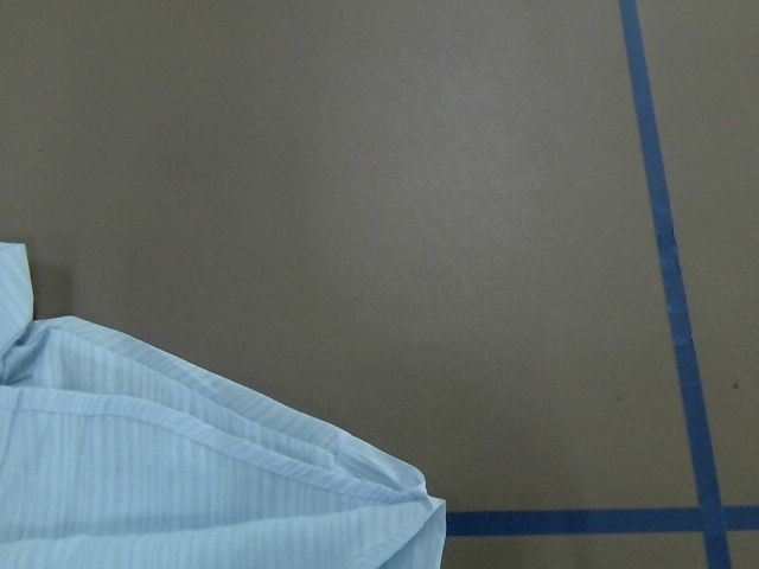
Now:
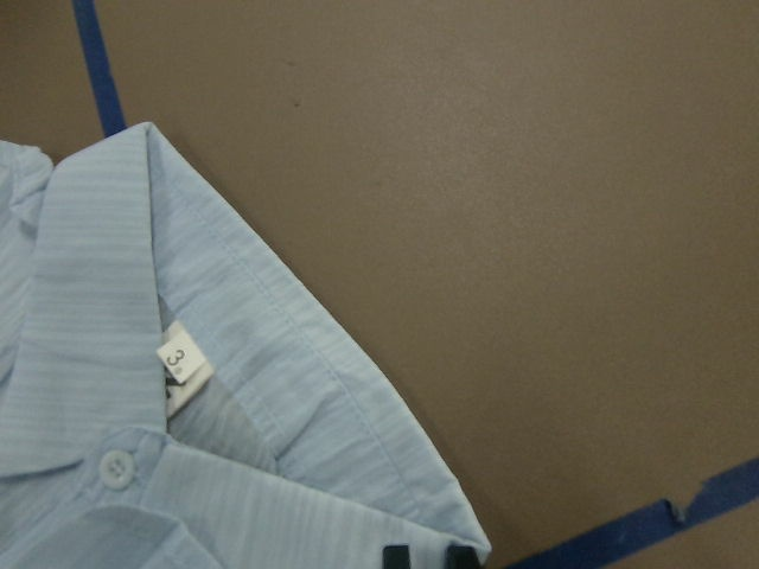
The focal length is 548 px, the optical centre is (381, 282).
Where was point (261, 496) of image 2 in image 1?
out of view
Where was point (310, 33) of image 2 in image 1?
[84, 98]
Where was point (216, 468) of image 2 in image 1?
out of view
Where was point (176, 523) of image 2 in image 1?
out of view
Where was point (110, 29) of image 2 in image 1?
out of view
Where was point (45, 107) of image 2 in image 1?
out of view
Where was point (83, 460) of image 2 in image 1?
out of view
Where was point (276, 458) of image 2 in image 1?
out of view
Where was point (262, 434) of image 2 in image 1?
out of view
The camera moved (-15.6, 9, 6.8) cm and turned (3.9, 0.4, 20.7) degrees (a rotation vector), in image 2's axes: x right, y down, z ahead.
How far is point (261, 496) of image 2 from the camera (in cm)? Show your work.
In image 1: out of view, so can't triangulate
Estimated depth ~ 16.4 cm
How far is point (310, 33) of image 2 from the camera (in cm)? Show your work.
In image 1: (84, 98)
Lens distortion: small
With the camera's turn undone = (84, 98) rotated by (-3.9, -0.4, -20.7) degrees = (44, 253)
Parallax in x = 44 - 310 = -266 px
Pixels from centre = 44 - 381 = -337 px
Depth = (focal length * move right - pixels from centre * move ahead) / parallax = (548 * (-15.6) - (-337) * 6.8) / (-266) = (-8548.8 - (-2291.6)) / (-266) = -6257.2 / (-266) = 23.5 cm
